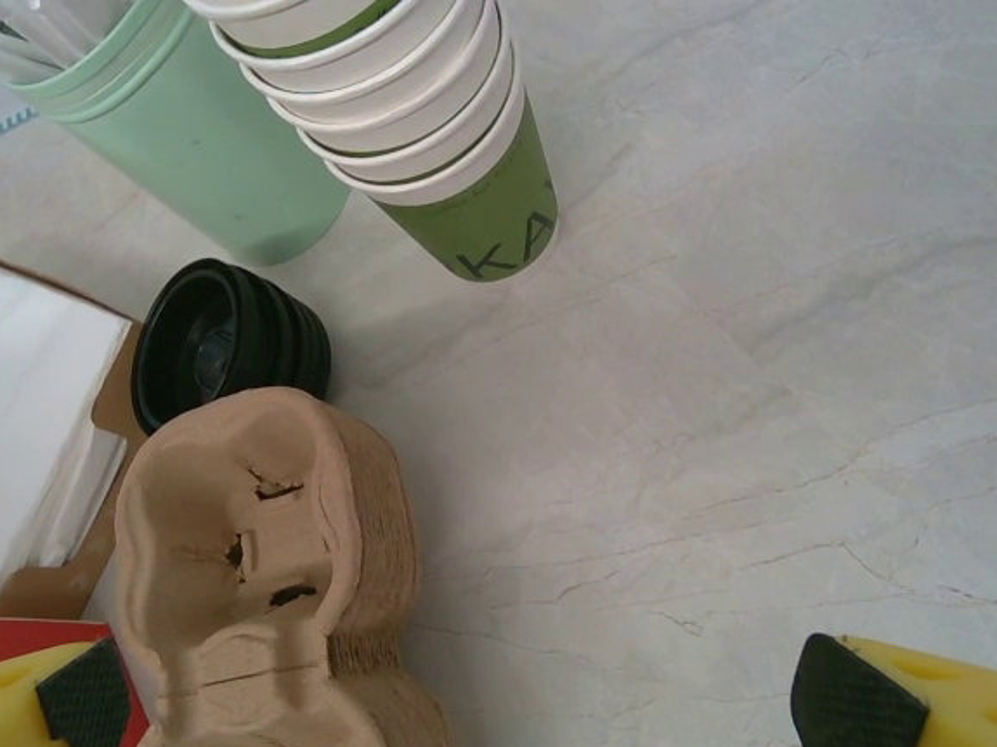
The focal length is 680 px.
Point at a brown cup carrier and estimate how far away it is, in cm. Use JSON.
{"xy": [269, 553], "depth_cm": 29.1}
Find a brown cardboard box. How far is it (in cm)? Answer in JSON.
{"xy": [37, 590], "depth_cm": 36.6}
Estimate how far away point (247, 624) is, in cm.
23.9
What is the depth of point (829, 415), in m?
0.273
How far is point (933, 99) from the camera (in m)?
0.293
